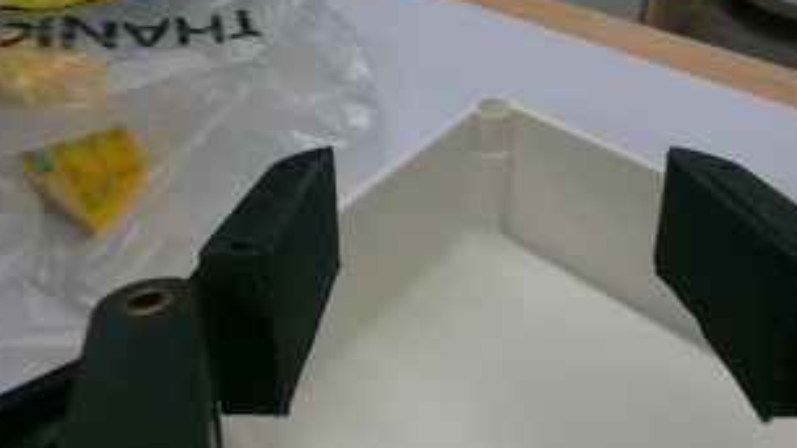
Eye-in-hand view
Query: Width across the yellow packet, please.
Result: 6.1 cm.
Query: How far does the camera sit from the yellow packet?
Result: 30.5 cm.
